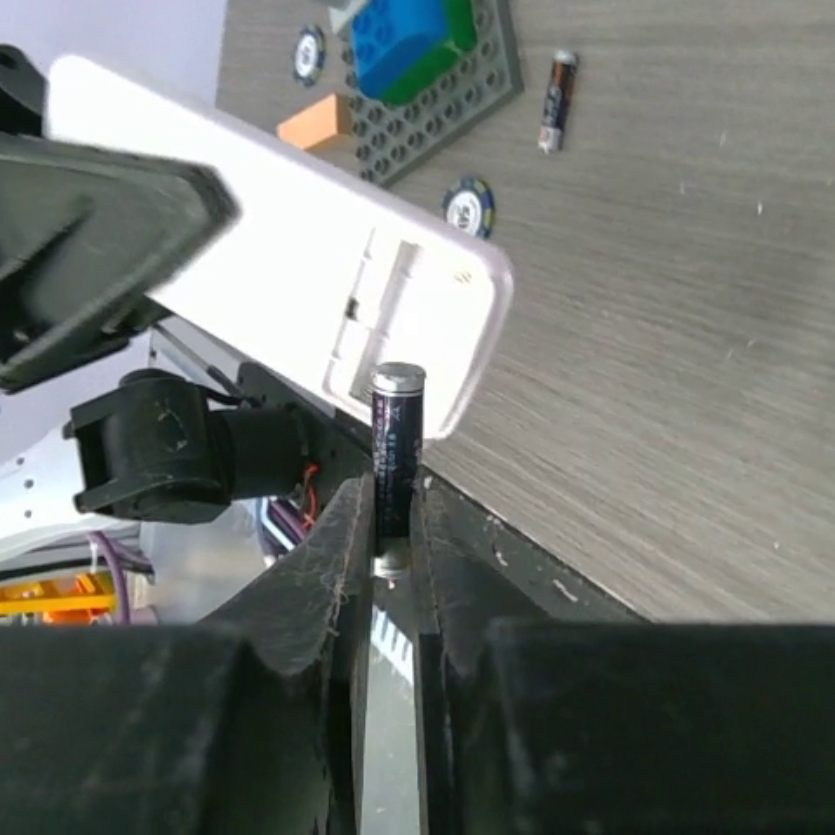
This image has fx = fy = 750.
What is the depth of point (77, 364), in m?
0.236
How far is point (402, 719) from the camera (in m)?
0.455
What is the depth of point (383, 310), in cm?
17.8
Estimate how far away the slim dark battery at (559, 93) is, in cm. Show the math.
Real span ≈ 4.4 cm
Opposite edges: (547, 152), (568, 50)
Apparent span = √((568 - 547)² + (152 - 50)²) = 104 px
Distance = focal length · real span / apparent span = 750 · 4.4 / 104 = 31.7 cm
